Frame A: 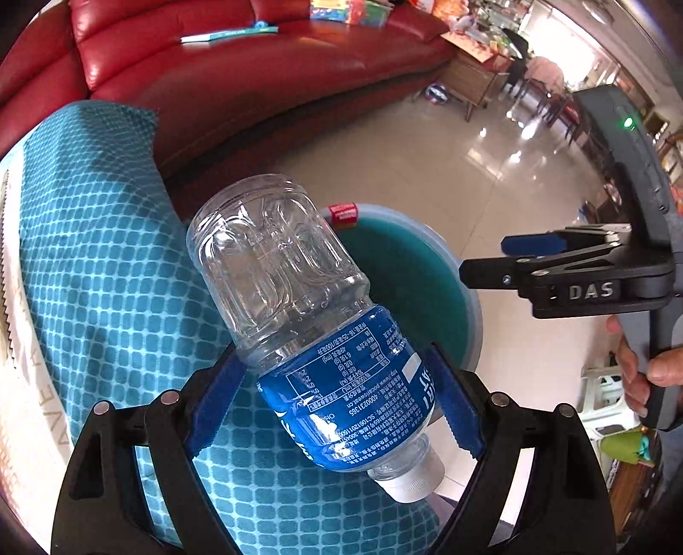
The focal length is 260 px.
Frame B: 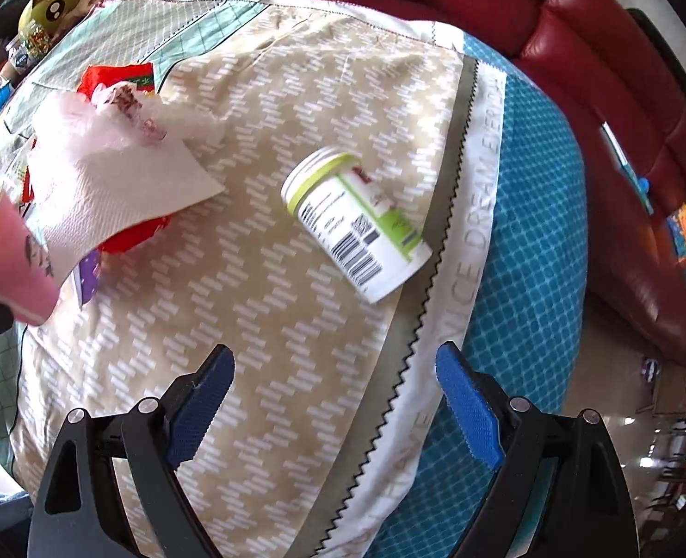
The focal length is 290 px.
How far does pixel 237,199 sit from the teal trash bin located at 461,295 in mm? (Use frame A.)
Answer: 250 mm
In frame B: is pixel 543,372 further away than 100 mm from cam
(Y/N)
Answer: Y
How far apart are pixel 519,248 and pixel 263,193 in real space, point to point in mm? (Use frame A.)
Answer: 196 mm
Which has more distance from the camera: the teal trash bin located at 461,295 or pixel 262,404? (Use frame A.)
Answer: The teal trash bin located at 461,295
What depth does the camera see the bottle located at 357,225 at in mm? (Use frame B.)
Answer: 170 mm
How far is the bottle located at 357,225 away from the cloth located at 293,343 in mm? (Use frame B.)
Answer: 91 mm
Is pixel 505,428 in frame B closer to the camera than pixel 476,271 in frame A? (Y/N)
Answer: Y
